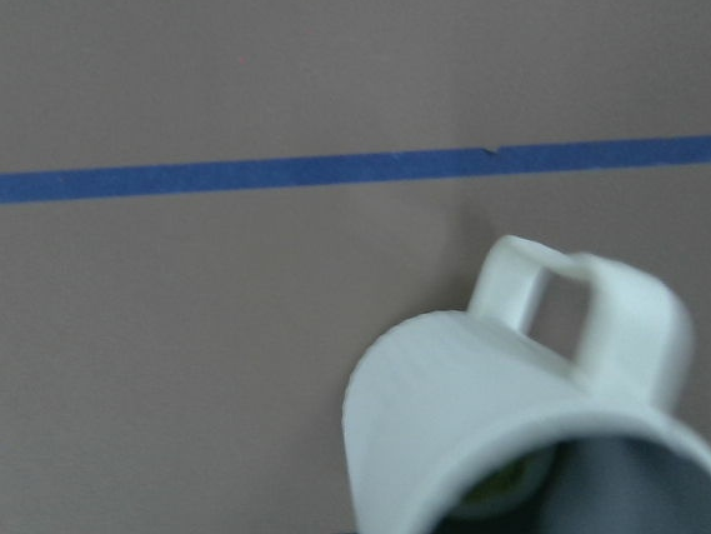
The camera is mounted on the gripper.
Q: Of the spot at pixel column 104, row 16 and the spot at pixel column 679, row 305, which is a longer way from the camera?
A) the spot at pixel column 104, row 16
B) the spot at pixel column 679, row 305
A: B)
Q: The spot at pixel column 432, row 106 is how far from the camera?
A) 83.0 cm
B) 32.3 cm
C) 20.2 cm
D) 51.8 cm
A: C)
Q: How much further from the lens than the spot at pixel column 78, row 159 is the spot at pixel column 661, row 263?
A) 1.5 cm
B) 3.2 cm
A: B)
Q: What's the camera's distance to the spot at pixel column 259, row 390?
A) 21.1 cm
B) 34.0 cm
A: A)
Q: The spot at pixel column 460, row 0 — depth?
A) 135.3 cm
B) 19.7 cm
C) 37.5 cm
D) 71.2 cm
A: B)
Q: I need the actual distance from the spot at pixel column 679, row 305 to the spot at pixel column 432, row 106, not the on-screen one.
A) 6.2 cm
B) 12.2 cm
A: B)
